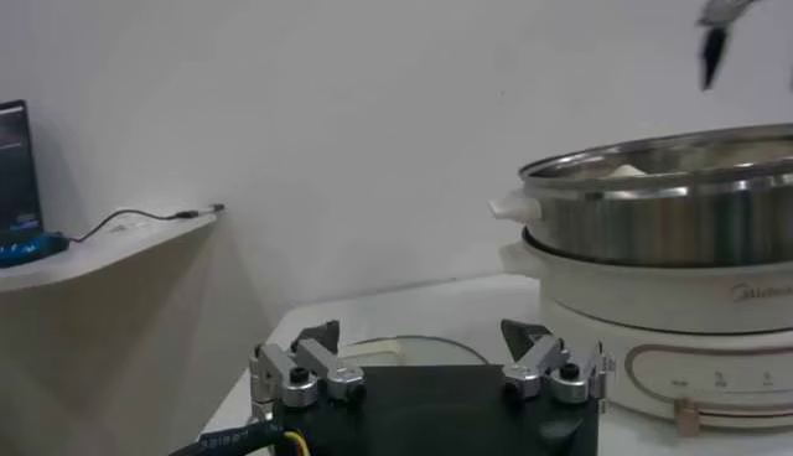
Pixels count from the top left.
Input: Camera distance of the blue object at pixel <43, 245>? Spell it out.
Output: fifty-five centimetres
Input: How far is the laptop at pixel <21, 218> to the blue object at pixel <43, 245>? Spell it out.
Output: twenty-seven centimetres
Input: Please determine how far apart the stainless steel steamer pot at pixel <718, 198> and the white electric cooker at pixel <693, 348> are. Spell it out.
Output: twelve centimetres
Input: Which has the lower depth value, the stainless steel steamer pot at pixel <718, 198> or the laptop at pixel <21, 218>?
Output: the stainless steel steamer pot
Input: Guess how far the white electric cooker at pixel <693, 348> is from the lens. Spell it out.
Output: thirty-one centimetres
